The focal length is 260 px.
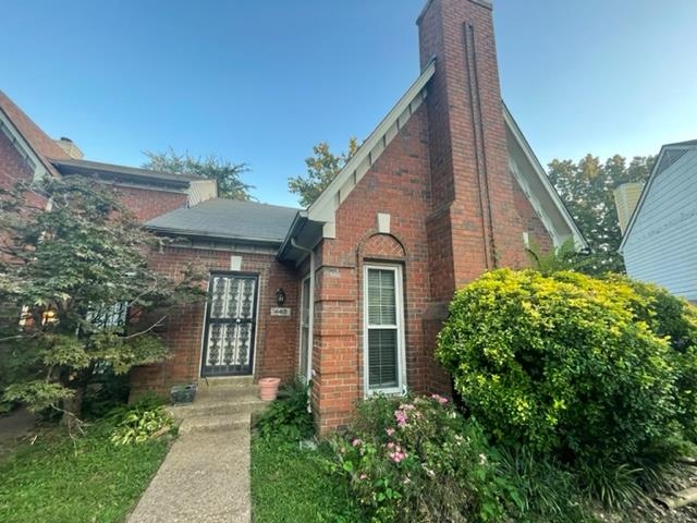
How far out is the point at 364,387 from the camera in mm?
4148

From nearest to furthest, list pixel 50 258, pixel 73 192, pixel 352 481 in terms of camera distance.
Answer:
pixel 352 481 < pixel 50 258 < pixel 73 192

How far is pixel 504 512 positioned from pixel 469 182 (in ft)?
14.1

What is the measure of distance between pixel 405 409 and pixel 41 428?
5960 mm

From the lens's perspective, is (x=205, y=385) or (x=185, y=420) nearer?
(x=185, y=420)

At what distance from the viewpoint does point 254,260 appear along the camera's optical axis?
20.6ft

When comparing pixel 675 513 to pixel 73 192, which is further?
pixel 73 192

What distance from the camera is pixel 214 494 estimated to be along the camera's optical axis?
2.75 meters

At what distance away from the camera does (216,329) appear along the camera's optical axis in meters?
5.88

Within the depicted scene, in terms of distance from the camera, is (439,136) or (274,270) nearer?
(439,136)

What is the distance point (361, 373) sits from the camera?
4.10 metres

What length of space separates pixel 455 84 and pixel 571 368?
194 inches

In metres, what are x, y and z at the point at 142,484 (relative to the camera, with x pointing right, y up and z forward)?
(-2.33, -2.51, 2.98)

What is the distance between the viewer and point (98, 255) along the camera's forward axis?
4.04 metres

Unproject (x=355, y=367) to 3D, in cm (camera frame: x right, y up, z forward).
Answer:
(11, -162, 404)

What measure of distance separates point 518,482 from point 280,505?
7.83 ft

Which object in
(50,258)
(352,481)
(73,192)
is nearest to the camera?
(352,481)

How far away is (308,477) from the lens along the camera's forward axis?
3088 millimetres

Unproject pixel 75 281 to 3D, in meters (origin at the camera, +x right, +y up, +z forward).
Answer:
(-3.86, -0.29, 3.74)

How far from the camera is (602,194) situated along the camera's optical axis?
67.4 ft

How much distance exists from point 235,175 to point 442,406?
75.4 feet

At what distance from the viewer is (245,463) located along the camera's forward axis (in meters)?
3.32

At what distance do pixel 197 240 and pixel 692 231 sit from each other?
1577 centimetres
